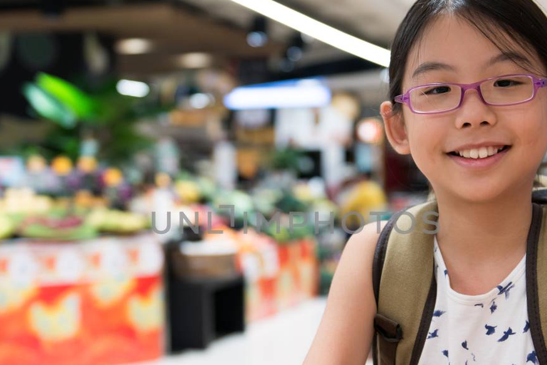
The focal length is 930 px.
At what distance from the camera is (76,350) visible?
6455 millimetres

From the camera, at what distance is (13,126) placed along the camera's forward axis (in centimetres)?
999

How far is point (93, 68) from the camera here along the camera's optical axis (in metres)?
10.3

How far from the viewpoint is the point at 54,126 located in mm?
8056

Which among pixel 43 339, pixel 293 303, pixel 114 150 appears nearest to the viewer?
pixel 43 339

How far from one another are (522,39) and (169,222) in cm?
550

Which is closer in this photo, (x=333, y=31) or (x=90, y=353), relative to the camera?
(x=90, y=353)

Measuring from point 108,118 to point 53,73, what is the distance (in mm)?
2715

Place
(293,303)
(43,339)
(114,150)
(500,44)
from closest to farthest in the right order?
(500,44) < (43,339) < (114,150) < (293,303)

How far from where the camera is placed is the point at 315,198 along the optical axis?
11711 mm

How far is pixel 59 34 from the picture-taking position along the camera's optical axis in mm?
10131

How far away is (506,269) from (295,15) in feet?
20.7

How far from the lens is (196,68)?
576 inches

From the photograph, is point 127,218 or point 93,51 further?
point 93,51

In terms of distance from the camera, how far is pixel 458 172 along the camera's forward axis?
1.37 meters

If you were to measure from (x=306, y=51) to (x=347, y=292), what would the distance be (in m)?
13.2

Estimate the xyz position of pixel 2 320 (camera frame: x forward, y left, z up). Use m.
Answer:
(6.27, 1.82, -0.93)

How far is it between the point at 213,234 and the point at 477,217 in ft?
21.8

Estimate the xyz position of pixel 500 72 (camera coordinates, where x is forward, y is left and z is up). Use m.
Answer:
(1.36, -0.33, 0.16)

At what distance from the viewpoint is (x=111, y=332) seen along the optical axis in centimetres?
661

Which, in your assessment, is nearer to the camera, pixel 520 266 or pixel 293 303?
pixel 520 266

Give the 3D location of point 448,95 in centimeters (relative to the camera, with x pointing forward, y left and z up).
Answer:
(138, -26, 13)
